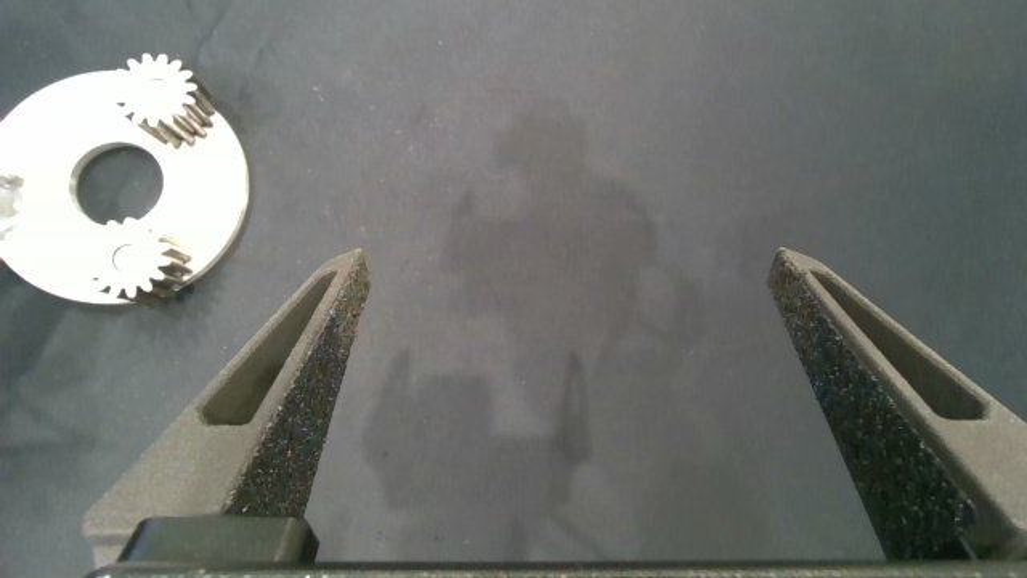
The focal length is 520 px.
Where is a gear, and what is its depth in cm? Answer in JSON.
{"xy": [166, 105], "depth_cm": 28.7}
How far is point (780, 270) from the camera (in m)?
0.12
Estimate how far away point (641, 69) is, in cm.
36.2
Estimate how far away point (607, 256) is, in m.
0.34
